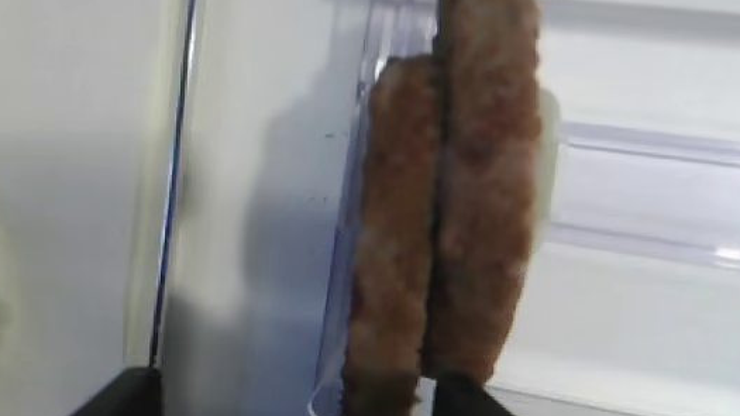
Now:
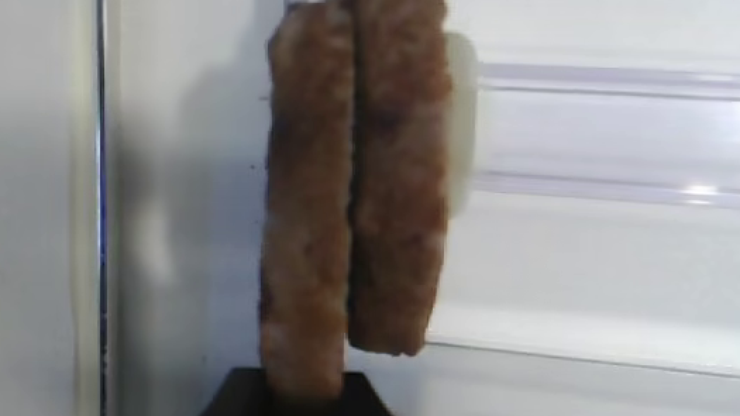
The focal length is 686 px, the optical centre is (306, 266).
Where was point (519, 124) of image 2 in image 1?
[570, 180]
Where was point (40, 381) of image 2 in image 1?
[83, 387]
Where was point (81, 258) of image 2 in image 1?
[137, 271]
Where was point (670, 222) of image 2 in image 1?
[708, 284]
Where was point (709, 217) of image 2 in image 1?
out of view
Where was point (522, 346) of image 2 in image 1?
[557, 392]
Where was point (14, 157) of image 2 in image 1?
[86, 170]
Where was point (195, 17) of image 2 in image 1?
[271, 56]
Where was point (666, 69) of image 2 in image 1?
[713, 141]
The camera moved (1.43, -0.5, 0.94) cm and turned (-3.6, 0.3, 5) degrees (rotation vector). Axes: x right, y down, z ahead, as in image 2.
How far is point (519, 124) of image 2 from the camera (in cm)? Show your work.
In image 1: (570, 180)
Lens distortion: small
Corrected for the turn = (570, 180) rotated by (3.6, -0.3, -5) degrees = (558, 113)
Parallax in x = 558 − 519 = 39 px
Pixels from centre = 558 − 306 = 252 px
Depth = (focal length × move right − pixels from centre × move ahead) ÷ parallax = (686 × 1.43 − 252 × 0.94) ÷ 39 = (980.98 − 236.88) ÷ 39 = 744.1 ÷ 39 = 19.1 cm
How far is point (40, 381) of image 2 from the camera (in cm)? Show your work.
In image 1: (83, 387)
Lens distortion: small
Corrected for the turn = (83, 387) rotated by (3.6, -0.3, -5) degrees = (91, 362)
Parallax in x = 91 − 40 = 51 px
Pixels from centre = 91 − 306 = -215 px
Depth = (focal length × move right − pixels from centre × move ahead) ÷ parallax = (686 × 1.43 − (-215) × 0.94) ÷ 51 = (980.98 − (-202.1)) ÷ 51 = 1183.08 ÷ 51 = 23.2 cm
